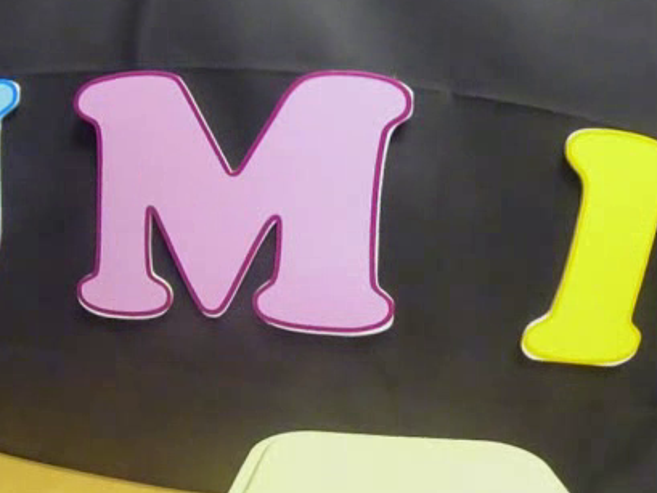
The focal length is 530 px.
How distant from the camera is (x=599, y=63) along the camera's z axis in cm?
48.1

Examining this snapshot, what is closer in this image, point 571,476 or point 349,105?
point 349,105

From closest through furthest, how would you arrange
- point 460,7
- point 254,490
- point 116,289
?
point 254,490, point 460,7, point 116,289

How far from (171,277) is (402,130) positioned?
298 mm

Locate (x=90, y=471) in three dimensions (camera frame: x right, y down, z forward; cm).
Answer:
(-36.3, 38.0, 65.1)

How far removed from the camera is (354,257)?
1.724 feet

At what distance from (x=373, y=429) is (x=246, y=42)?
0.51m

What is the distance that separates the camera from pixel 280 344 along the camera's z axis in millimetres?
550

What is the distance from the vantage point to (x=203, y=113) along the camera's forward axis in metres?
0.50

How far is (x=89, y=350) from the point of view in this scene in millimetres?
561

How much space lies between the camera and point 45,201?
521 mm

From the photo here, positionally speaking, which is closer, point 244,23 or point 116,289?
point 244,23

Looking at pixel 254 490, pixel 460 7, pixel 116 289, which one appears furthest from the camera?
pixel 116 289

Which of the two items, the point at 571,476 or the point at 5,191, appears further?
the point at 571,476

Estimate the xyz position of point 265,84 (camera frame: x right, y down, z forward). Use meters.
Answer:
(-0.061, -0.189, 0.497)

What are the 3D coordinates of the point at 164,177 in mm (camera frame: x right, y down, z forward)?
(-168, -85, 513)

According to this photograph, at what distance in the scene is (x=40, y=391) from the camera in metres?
0.59

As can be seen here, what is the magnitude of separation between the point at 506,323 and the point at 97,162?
0.49m

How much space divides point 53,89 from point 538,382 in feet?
2.21

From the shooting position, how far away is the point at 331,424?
0.57 meters

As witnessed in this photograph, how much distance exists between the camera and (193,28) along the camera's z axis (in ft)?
1.60

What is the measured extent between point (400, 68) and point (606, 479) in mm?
643

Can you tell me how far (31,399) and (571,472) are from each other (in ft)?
2.47
